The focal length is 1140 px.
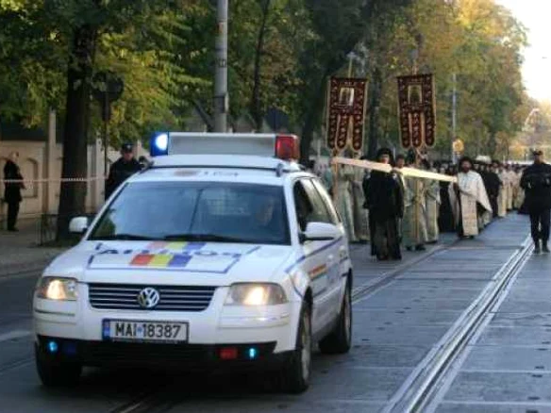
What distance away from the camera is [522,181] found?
21854mm

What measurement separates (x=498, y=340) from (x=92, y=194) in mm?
25615

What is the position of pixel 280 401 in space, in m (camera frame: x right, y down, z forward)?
(0.04, 1.33, 7.83)

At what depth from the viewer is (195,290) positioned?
7341 mm

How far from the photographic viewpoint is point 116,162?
55.6 feet

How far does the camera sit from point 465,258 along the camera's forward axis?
21.0m

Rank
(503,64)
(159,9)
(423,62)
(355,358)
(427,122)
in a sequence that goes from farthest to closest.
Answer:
1. (503,64)
2. (423,62)
3. (427,122)
4. (159,9)
5. (355,358)

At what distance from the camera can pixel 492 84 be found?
67.1m

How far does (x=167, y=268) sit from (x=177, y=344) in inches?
20.2

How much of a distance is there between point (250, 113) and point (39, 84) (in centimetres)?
931

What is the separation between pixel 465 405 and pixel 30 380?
3220 mm

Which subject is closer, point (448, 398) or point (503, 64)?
point (448, 398)

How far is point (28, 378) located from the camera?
8629mm

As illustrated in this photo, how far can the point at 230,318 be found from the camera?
7.34m

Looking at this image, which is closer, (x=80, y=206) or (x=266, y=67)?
(x=80, y=206)

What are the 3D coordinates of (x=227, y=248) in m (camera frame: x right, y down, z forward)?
(-0.33, 0.29, 7.97)

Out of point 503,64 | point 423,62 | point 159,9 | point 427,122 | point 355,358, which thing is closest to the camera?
point 355,358

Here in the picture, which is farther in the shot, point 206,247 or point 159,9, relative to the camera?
point 159,9

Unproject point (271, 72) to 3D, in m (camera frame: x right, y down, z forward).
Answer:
(-0.12, -3.83, 32.53)

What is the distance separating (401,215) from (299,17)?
11.1m

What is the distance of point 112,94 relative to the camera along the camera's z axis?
879 inches

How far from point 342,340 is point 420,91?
19.2 m

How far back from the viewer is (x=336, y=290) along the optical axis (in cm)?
951
